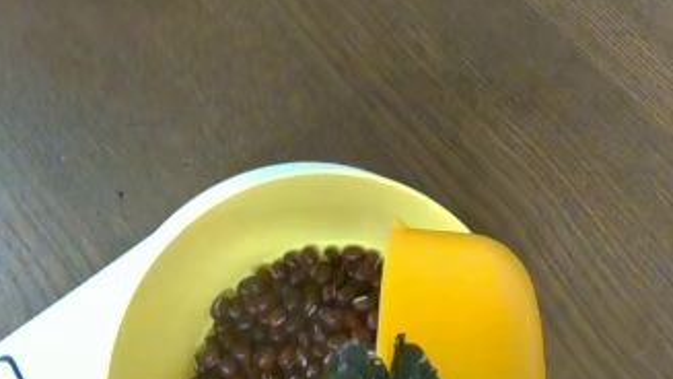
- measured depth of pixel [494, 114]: 12.0 inches
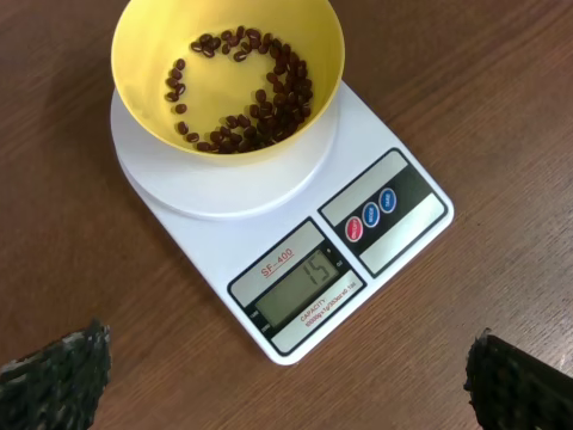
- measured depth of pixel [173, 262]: 10.2 inches
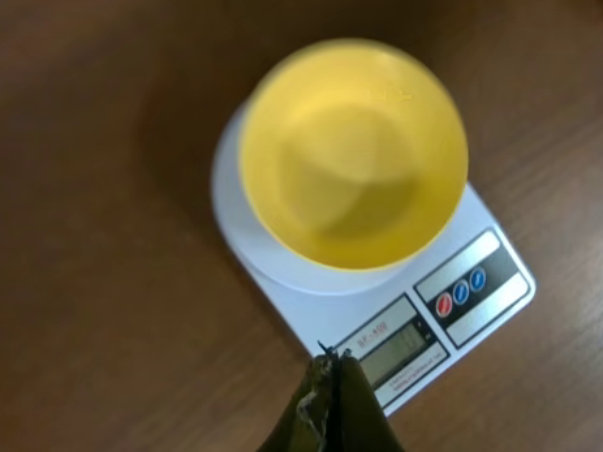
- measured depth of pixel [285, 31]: 12.2 inches
